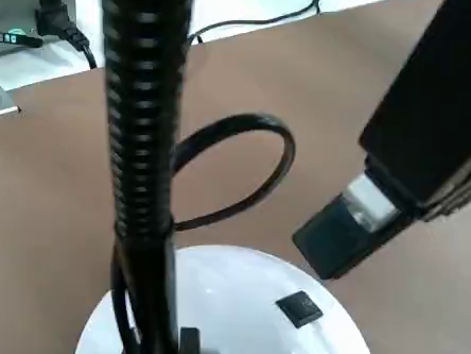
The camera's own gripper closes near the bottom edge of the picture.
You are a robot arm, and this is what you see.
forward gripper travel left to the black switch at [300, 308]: 5.0 cm
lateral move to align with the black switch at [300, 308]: Right: 6.3 cm
